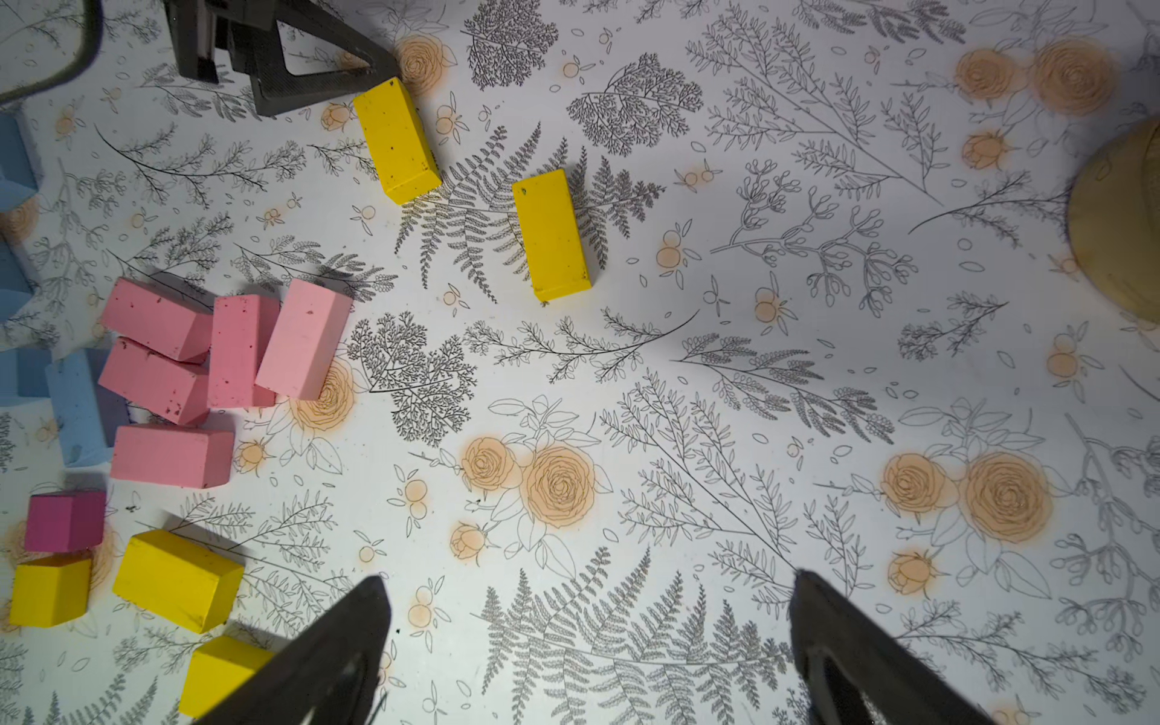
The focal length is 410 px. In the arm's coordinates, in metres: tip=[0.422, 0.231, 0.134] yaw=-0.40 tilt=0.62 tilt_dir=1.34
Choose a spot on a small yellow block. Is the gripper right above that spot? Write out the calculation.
Small yellow block: at (183, 582)
Where the gripper would land: (614, 505)
Gap right in the picture: about -0.234 m
Gap up in the picture: about -0.044 m
Picture right, in the arm's axes = (cos(yaw), sin(yaw)) = (cos(-0.40), sin(-0.40)) = (0.921, -0.389)
Picture up, in the arm's axes = (-sin(yaw), cos(yaw)) = (0.389, 0.921)
Move = gap right * picture right + gap up * picture up = -0.234 * (0.921, -0.389) + (-0.044) * (0.389, 0.921) = (-0.233, 0.051) m
Goal = tip + move = (0.422, 0.231) + (-0.233, 0.051) = (0.189, 0.282) m
Distance to move = sqrt((-0.233)^2 + 0.051^2) = 0.239 m
Lined up (within 0.02 m)? 0.239 >= 0.02, so no
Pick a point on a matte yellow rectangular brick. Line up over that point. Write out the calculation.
Matte yellow rectangular brick: at (227, 660)
Where the gripper would land: (614, 505)
Gap right in the picture: about -0.204 m
Gap up in the picture: about -0.079 m
Picture right, in the arm's axes = (cos(yaw), sin(yaw)) = (cos(-0.40), sin(-0.40)) = (0.921, -0.389)
Picture up, in the arm's axes = (-sin(yaw), cos(yaw)) = (0.389, 0.921)
Move = gap right * picture right + gap up * picture up = -0.204 * (0.921, -0.389) + (-0.079) * (0.389, 0.921) = (-0.219, 0.007) m
Goal = tip + move = (0.422, 0.231) + (-0.219, 0.007) = (0.203, 0.238) m
Distance to move = sqrt((-0.219)^2 + 0.007^2) = 0.219 m
Lined up already (within 0.02 m)? 0.219 >= 0.02, so no
